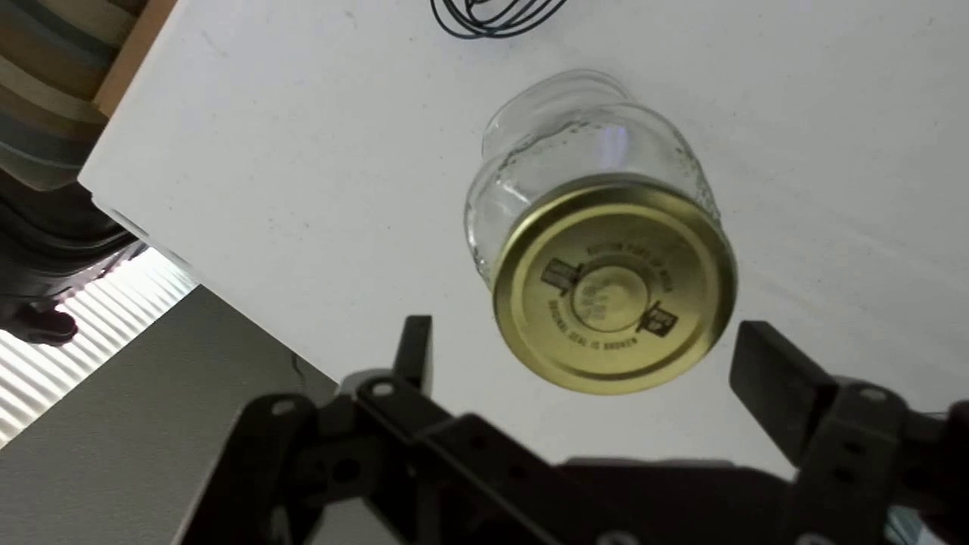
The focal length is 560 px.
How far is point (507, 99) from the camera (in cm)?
30.5
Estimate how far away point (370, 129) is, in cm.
31.8
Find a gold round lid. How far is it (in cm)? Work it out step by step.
Position in the image: (614, 284)
Endpoints: (510, 235), (717, 338)
Span in the image = sqrt((717 - 510)^2 + (338 - 235)^2) = 231 px
Physical span: about 6.4 cm
Depth = focal length * physical span / span in the image = 560 * 6.4 / 231 = 15.5 cm
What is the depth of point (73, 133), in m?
0.398
